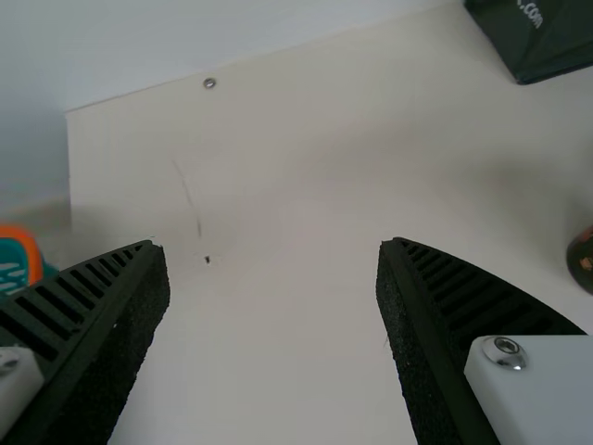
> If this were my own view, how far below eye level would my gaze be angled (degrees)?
69
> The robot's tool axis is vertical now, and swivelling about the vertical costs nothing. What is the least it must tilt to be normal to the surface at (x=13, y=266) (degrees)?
83
